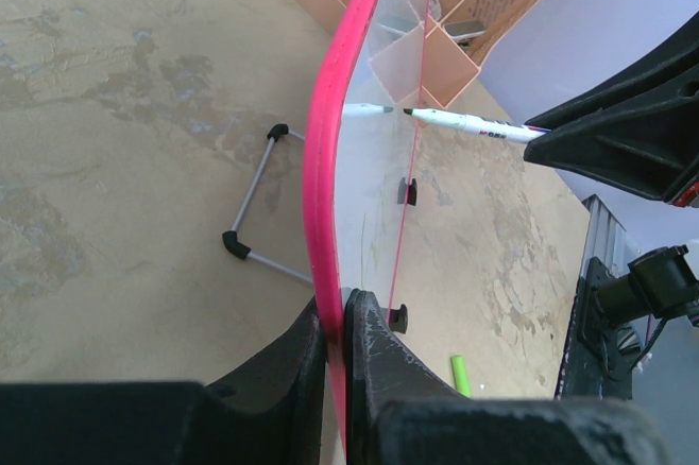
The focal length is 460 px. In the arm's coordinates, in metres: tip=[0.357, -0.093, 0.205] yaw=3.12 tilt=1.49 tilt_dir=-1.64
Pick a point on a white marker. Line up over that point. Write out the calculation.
White marker: pixel (477, 125)
Going straight down, the gripper lands at: (178, 423)
Offset right in the picture: about 0.072 m
Offset up in the picture: about 0.124 m
Picture right, in the arm's axes = (cos(yaw), sin(yaw)) = (cos(3.12), sin(3.12)) = (-1.000, 0.022)
Picture up, in the arm's axes = (-sin(yaw), cos(yaw)) = (-0.022, -1.000)
Move = offset right * picture right + offset up * picture up = 0.072 * (-1.000, 0.022) + 0.124 * (-0.022, -1.000) = (-0.075, -0.122) m
New position = tip + move = (0.357, -0.093) + (-0.075, -0.122) = (0.282, -0.215) m
Length of the move = sqrt((-0.075)^2 + (-0.122)^2) = 0.143 m
Lined up to begin with (within 0.02 m)? 0.143 >= 0.02, so no
